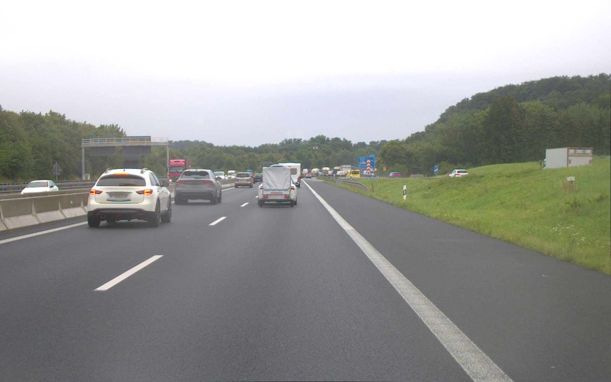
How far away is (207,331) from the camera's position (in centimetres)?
1041

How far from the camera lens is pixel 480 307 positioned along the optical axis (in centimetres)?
1227

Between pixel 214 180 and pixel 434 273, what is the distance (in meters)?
35.7

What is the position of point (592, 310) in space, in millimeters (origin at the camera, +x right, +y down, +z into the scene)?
(3192, 1351, 12049)

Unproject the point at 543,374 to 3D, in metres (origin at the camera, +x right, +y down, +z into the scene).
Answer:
(1.81, 1.41, 8.24)

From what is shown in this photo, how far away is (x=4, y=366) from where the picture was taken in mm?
8359

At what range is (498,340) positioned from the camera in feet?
32.5

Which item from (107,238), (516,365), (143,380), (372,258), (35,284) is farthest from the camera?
(107,238)

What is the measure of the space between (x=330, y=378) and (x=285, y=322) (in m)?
2.84

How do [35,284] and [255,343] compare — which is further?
[35,284]

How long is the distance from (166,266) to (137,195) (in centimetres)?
1196

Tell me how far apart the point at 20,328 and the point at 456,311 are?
4.69 m

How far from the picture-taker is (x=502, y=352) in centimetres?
930

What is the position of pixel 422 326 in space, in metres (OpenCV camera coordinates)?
(1.17, 1.37, 10.76)

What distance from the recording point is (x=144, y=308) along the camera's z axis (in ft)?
39.4

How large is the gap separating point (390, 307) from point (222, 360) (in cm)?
380

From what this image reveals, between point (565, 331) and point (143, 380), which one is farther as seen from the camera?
point (565, 331)

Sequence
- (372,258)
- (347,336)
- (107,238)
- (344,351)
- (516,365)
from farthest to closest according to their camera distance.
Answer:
(107,238) → (372,258) → (347,336) → (344,351) → (516,365)

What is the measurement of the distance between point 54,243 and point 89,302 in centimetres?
1047

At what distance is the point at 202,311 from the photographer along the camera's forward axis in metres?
11.9

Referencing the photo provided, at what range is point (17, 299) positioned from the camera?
12860mm

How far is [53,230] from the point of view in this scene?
89.8ft
